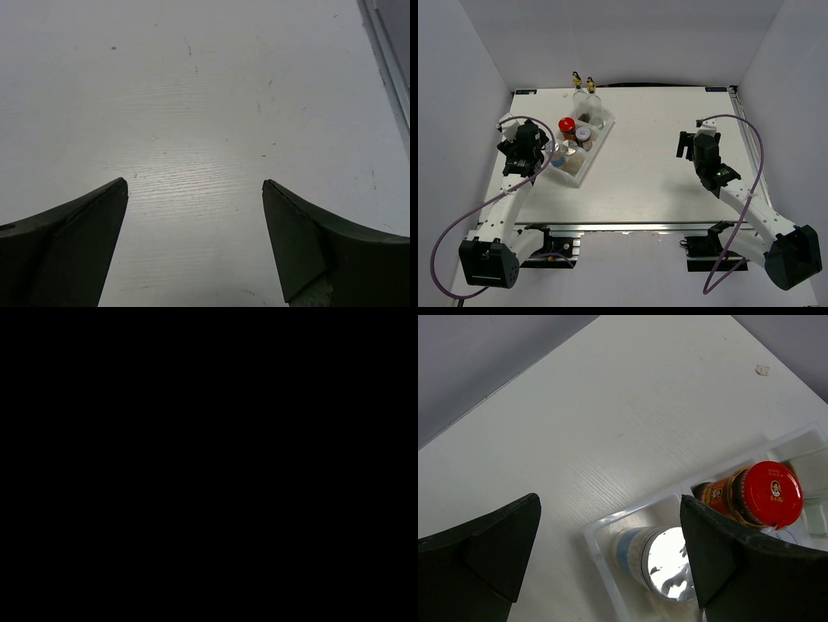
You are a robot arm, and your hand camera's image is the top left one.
Input: Tell me how far into the scene the metal rail at [384, 57] sits, measured from the camera.
Output: 396 millimetres
Input: Estimate the true distance between the point at [250, 26] and the metal rail at [384, 57].
Output: 221 millimetres
Input: Give the range difference of the point at [250, 26] relative to the point at [283, 244].
Output: 270 millimetres
